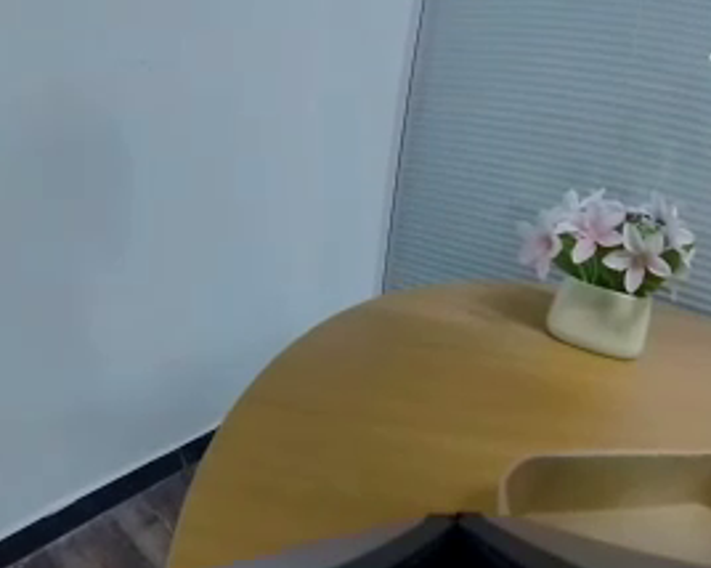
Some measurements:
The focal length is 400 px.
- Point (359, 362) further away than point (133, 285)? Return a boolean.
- false
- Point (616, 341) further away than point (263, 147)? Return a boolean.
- false
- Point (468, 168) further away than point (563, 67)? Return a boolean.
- true
